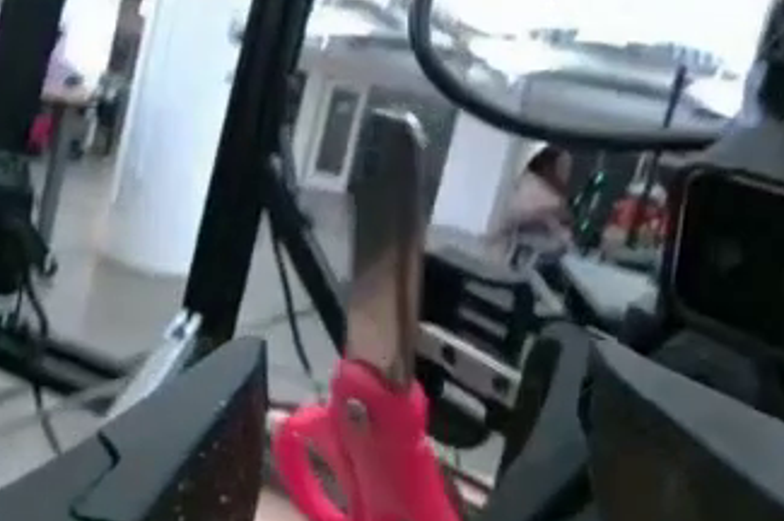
How far is it, along the gripper's heading, from the fingertips to the scissors?
a: 0.013 m
b: 0.025 m
Answer: b
Does pointing the jaws straight at the scissors require an upward or a downward shift in the gripper camera image?
a: down
b: up
Answer: a
Left/right offset of the scissors with respect to the end effector?
Answer: left by 0.008 m
